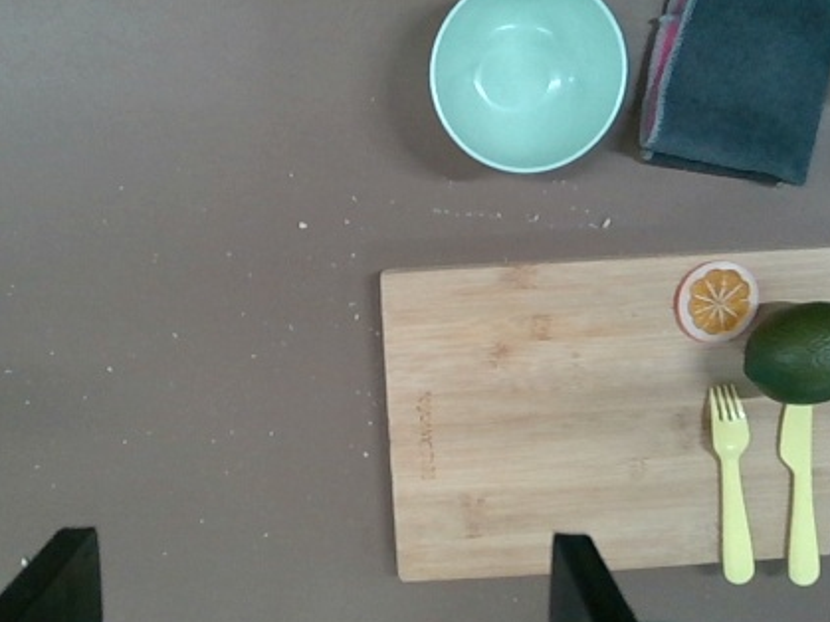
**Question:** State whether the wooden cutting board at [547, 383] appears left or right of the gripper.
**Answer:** Right

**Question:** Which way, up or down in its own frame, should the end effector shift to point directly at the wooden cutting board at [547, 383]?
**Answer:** Down

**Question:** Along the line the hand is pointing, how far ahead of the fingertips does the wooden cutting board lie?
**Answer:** 37.2 cm

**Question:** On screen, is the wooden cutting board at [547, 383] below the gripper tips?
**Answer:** No

